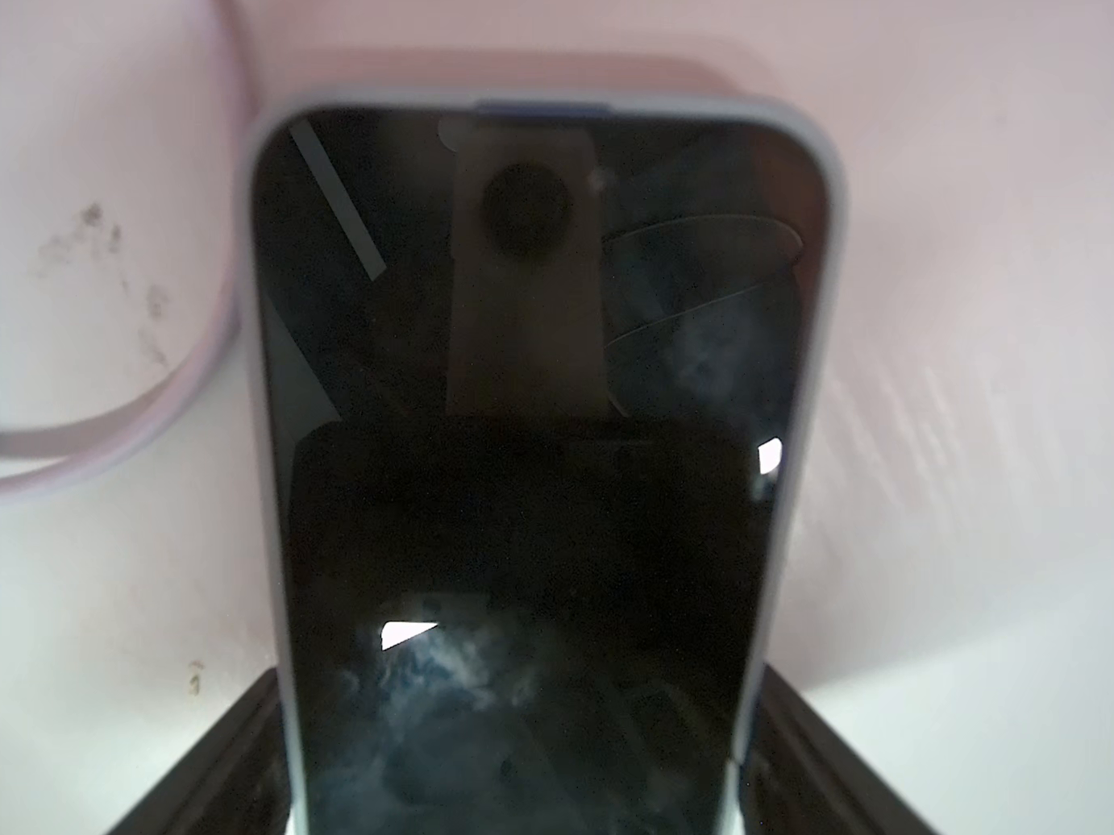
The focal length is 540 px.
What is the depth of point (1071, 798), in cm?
9.9
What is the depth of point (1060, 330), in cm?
7.6
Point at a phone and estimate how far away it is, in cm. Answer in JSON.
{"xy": [466, 737], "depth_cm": 8.3}
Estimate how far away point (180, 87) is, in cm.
7.4
